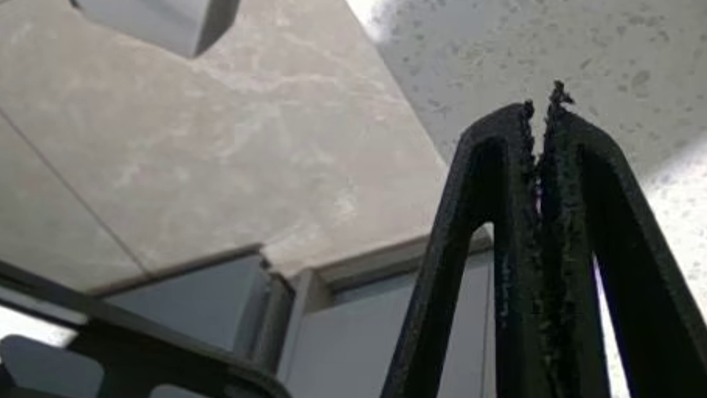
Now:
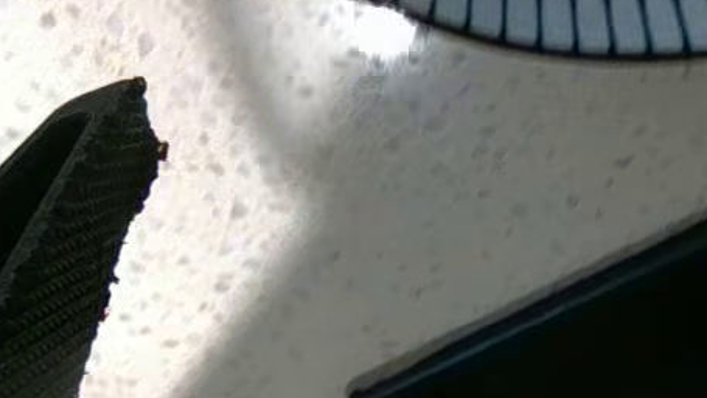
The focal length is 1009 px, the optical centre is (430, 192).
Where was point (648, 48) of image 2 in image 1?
out of view
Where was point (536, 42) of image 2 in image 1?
out of view
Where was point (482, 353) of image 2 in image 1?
out of view
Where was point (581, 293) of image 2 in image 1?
out of view
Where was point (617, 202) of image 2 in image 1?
out of view
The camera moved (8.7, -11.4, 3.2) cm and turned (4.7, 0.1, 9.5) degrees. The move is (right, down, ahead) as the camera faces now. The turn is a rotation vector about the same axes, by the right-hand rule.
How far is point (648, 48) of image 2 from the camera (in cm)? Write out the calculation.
Same point in image 1: out of view, so can't triangulate
Depth: about 16.5 cm
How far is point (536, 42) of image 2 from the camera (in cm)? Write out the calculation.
Same point in image 1: out of view, so can't triangulate
Depth: about 16.4 cm
